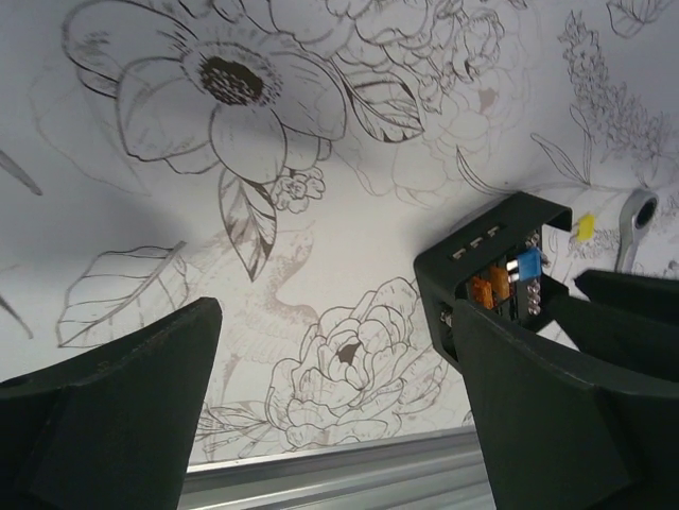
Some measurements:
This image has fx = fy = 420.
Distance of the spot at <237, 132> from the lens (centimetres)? It's 15.7 centimetres away.
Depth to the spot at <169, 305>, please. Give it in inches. Close to 6.8 inches.
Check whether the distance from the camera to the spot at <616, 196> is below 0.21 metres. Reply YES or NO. NO
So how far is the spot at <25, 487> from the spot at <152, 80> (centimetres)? That's roughly 12.0 centimetres.
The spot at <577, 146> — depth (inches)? Somewhere near 10.3 inches.
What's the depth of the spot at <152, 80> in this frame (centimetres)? The depth is 13.7 centimetres.
